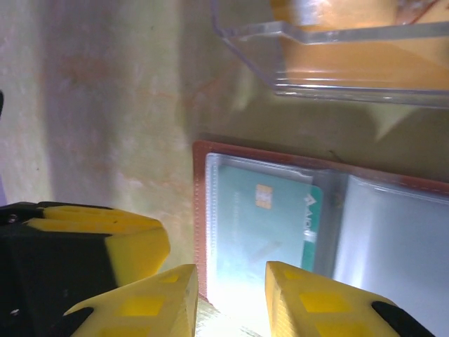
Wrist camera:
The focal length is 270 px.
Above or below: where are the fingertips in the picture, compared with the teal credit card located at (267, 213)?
Below.
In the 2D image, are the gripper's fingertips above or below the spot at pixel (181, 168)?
Below.
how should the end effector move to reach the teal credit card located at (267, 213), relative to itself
1.7 cm right, then 0.0 cm up, then 3.7 cm forward.
